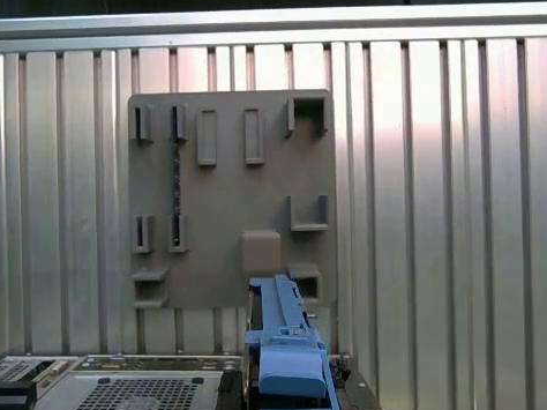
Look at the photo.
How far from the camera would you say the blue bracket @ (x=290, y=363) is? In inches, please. roughly 5.0 in
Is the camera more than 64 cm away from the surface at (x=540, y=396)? no
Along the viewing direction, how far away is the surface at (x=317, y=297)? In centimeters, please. roughly 42.7 cm
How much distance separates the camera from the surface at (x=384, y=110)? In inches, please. roughly 18.5 in
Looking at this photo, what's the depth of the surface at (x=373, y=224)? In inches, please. roughly 18.5 in
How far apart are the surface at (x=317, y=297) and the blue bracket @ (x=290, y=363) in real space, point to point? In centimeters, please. roughly 30.4 cm
